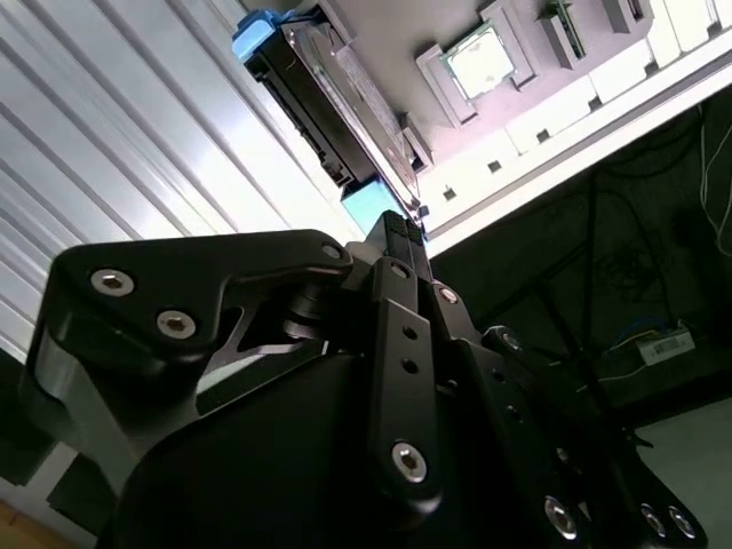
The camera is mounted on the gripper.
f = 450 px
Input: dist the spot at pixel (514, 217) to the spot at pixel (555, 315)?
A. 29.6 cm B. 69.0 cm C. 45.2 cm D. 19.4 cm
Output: A. 29.6 cm
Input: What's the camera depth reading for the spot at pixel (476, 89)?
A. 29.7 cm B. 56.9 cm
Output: A. 29.7 cm
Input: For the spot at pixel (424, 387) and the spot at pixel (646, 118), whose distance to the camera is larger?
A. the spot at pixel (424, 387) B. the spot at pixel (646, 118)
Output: B. the spot at pixel (646, 118)
